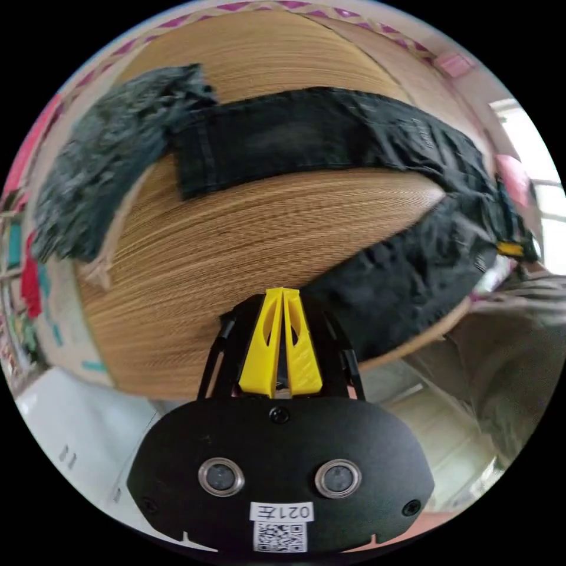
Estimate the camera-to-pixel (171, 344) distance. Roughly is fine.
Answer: Looks like 0.26 meters.
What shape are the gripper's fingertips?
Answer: They are tapered, narrowing towards the tip, with elongated openings in them.
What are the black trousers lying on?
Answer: A brown, finely striped surface
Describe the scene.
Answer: A fisheye view shows a gripper with yellow fingers over a brown striped surface where black trousers are spread out with their legs apart. A crumpled grey-blue garment lies at the left, and part of a person in greyish-brown clothing is visible at the right. A bright window and some pink items appear around the edges of the room.
